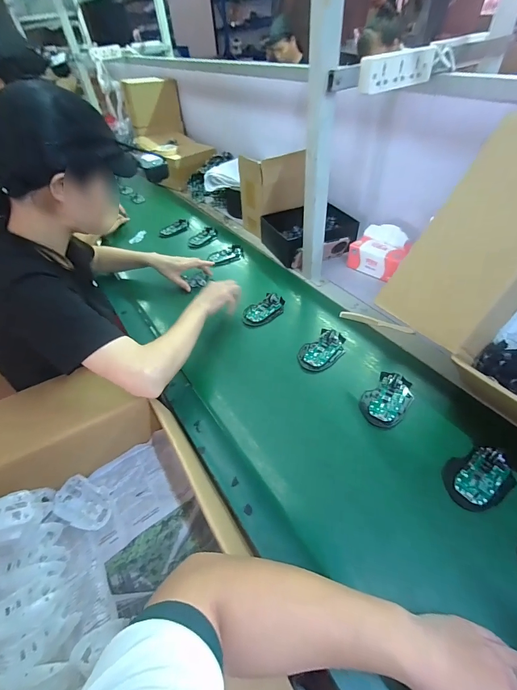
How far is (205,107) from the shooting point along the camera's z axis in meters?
1.503

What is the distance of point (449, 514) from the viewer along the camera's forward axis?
1.458 feet

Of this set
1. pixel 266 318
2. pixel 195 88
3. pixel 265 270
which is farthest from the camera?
pixel 195 88

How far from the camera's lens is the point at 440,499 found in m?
0.457

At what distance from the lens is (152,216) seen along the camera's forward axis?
1.187m

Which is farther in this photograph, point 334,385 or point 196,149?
point 196,149

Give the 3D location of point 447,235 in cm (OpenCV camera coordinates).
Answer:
(30.1, -17.4, 51.0)

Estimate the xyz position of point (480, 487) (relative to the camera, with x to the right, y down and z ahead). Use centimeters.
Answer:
(31.9, 20.5, 46.0)

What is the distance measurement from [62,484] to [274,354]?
0.464m

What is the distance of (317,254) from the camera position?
0.810 m

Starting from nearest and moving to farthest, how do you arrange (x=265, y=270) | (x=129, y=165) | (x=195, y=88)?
(x=129, y=165), (x=265, y=270), (x=195, y=88)

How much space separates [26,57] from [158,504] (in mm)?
1109

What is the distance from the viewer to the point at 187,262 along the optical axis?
0.838m

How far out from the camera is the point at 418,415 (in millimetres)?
551

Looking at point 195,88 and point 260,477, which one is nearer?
point 260,477

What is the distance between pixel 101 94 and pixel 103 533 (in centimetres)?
238.2

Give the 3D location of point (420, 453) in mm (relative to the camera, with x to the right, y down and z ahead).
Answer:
(255, 172, 506)

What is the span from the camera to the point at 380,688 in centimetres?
33.5

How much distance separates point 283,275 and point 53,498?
708 millimetres

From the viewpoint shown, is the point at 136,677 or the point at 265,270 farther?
the point at 265,270

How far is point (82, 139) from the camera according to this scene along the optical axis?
51.8cm

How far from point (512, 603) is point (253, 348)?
0.541 m

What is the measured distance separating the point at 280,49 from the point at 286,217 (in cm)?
178.8
